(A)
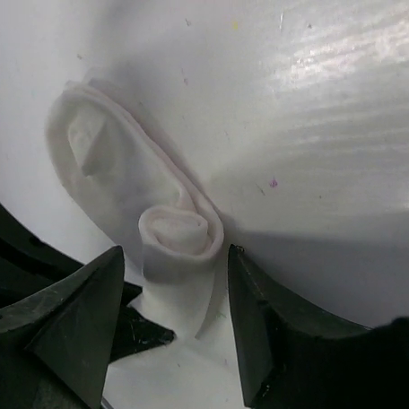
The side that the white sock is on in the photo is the left.
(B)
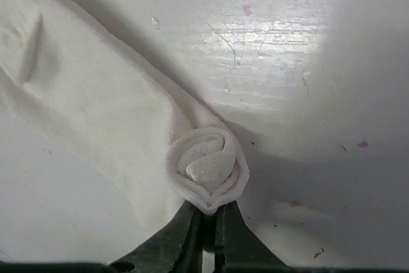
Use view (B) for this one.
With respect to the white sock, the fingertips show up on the right side of the frame.
